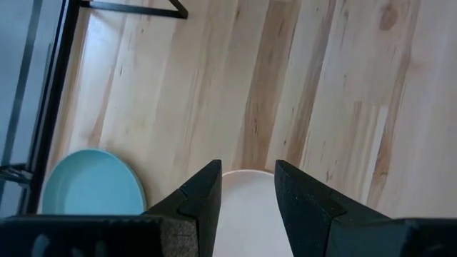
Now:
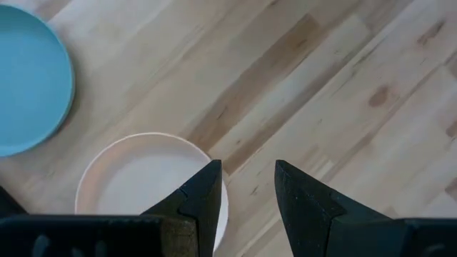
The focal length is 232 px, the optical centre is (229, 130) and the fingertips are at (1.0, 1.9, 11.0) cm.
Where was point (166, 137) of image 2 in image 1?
[225, 177]
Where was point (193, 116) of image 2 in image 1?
[234, 146]
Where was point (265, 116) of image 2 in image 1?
[293, 105]
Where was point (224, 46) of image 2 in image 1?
[222, 75]
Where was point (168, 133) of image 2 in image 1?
[224, 172]
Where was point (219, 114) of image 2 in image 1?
[254, 128]
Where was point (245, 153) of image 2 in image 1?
[298, 148]
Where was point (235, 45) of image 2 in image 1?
[229, 66]
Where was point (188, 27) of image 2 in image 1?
[187, 80]
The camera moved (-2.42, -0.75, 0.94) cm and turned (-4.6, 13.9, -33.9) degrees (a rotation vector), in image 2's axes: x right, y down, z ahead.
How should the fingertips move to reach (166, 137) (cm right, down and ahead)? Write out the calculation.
Same point in image 1: (225, 177)
Lens distortion: small
Corrected for the turn = (225, 177) rotated by (4.6, -13.9, 33.9) degrees = (150, 133)
Shift in x = 150 - 166 = -16 px
Pixels from centre = 150 - 229 = -79 px
Depth = (focal length * move right - pixels from centre * move ahead) / shift = (232 * (-2.42) - (-79) * 0.94) / (-16) = (-561.44 - (-74.26)) / (-16) = -487.18 / (-16) = 30.4 cm
Right of the camera = (x - centre x) * depth / focal length = (166 - 229) * 30.4 / 232 = -8.3 cm
Down from the camera = (y - centre y) * depth / focal length = (137 - 130) * 30.4 / 232 = 0.9 cm
From the fingertips = (right, down, depth) - fingertips = (-8.3, 0.9, 30.4) - (1.0, 1.9, 11.0) = (-9.3, -1.0, 19.4) cm
Would the fingertips close on that exact spot? no
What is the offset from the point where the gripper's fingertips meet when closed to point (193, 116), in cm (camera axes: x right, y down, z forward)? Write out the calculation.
Same point in image 1: (234, 146)
Lens distortion: small
Corrected for the turn = (234, 146) rotated by (4.6, -13.9, 33.9) degrees = (176, 112)
Shift in x = 176 - 193 = -17 px
Pixels from centre = 176 - 229 = -53 px
Depth = (focal length * move right - pixels from centre * move ahead) / shift = (232 * (-2.42) - (-53) * 0.94) / (-17) = (-561.44 - (-49.82)) / (-17) = -511.62 / (-17) = 30.1 cm
Right of the camera = (x - centre x) * depth / focal length = (193 - 229) * 30.1 / 232 = -4.7 cm
Down from the camera = (y - centre y) * depth / focal length = (116 - 130) * 30.1 / 232 = -1.8 cm
From the fingertips = (right, down, depth) - fingertips = (-4.7, -1.8, 30.1) - (1.0, 1.9, 11.0) = (-5.7, -3.7, 19.1) cm
Would the fingertips close on that exact spot? no
